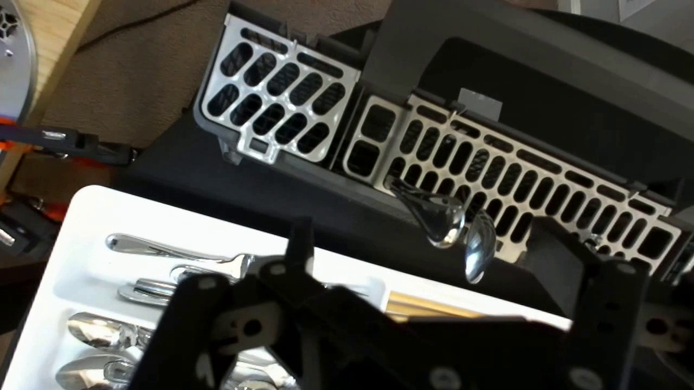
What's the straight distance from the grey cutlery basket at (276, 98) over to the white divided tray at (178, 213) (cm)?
15.0
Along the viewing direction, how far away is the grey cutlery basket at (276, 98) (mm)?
257
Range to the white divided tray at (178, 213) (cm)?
33.9
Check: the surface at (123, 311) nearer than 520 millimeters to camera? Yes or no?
Yes.
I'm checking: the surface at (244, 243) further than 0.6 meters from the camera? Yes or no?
No.
